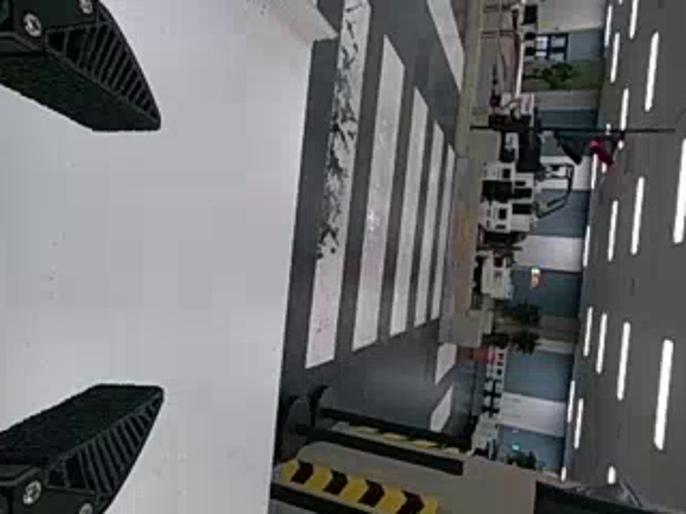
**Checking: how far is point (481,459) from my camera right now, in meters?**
2.725 meters

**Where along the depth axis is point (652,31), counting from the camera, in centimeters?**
770.2 centimeters

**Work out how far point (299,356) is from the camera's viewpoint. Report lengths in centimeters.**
248.8 centimeters

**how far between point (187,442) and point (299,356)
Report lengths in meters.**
1.999 meters

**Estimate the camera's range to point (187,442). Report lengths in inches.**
20.4 inches

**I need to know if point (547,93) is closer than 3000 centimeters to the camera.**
yes

